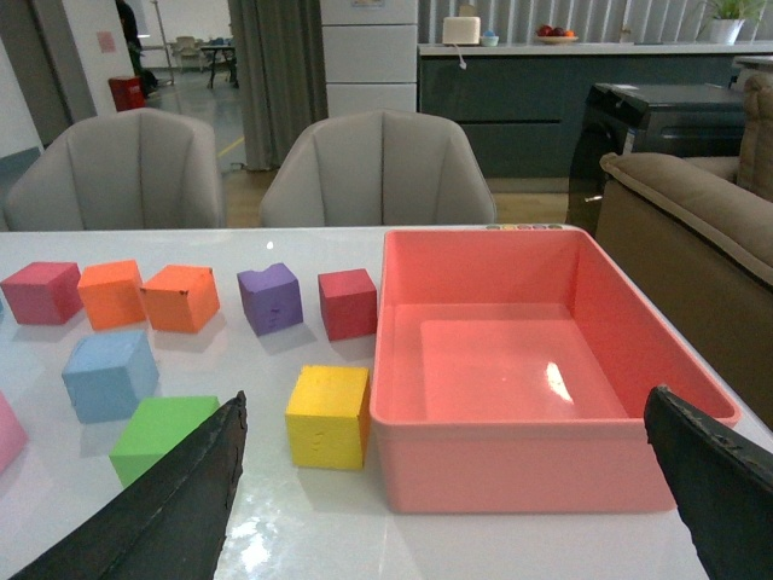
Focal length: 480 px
Work out how far left or right the pink bin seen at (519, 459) is from the claw. right: 8.2 centimeters
Is the yellow cube to the gripper's left or to its right? left
Project the fingertip-to-yellow cube vector onto the approach axis: how long is it? about 20.3 centimeters
From the tips of the fingers, how far forward along the approach axis is the pink bin? about 15.3 centimeters
How much up or down, in gripper terms, separates the jaws' aim from the pink bin? down: 19.2 centimeters
